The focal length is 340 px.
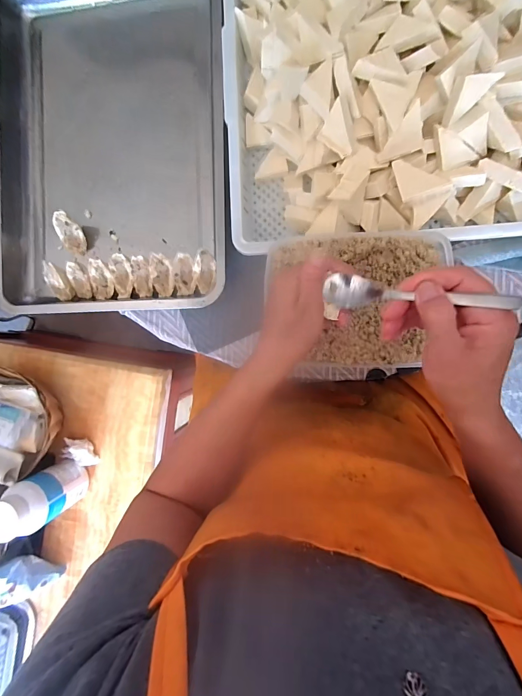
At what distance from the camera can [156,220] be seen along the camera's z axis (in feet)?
1.573

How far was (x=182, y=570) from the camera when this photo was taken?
22.3cm

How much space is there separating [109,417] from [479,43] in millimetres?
749

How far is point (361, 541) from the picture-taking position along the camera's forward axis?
0.220m

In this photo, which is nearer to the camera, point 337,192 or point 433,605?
point 433,605

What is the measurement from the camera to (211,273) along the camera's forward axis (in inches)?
17.99

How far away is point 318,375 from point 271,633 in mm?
311

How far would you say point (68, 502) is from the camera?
0.614 m

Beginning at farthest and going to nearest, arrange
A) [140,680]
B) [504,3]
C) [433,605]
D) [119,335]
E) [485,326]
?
[119,335]
[504,3]
[485,326]
[433,605]
[140,680]

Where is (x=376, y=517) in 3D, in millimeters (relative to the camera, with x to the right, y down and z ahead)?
(76, 111, 243)

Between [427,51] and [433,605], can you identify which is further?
[427,51]

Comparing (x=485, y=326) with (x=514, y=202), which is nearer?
(x=485, y=326)

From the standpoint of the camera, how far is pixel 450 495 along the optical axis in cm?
27.8

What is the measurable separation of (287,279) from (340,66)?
282mm

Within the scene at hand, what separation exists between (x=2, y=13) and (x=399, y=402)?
2.667 ft

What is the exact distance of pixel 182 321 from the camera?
1.620 ft

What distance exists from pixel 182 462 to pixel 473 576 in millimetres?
245

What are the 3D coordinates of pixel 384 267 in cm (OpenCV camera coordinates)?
(14.0, -9.4, 39.2)

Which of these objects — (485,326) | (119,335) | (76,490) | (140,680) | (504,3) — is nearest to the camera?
(140,680)

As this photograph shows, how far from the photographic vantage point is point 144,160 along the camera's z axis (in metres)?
0.473

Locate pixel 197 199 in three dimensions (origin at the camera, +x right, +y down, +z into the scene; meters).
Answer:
(-0.091, -0.215, 0.471)

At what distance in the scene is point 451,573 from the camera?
0.217 metres

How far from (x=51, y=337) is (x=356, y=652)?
1.408m
